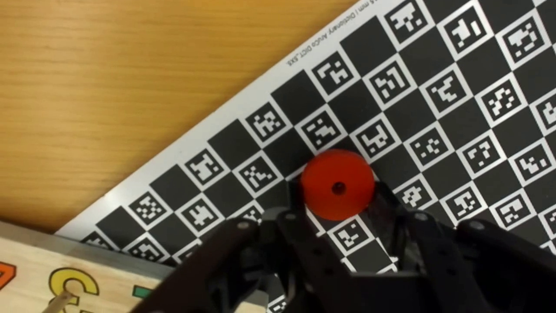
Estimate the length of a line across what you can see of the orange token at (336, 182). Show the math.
Actual size ≈ 3.5 cm
Endpoints: (324, 151), (350, 216)
Apparent size = √((350 − 324)² + (216 − 151)²) = 70 px
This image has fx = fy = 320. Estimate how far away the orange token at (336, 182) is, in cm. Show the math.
Distance from the camera = focal length × actual size / apparent size = 320 × 3.5 / 70 = 16.0 cm
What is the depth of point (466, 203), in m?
0.174
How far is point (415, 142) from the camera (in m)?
0.163
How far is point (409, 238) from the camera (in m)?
0.113
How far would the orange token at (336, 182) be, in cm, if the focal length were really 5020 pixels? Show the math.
Distance from the camera = focal length × actual size / apparent size = 5020 × 3.5 / 70 = 251.0 cm
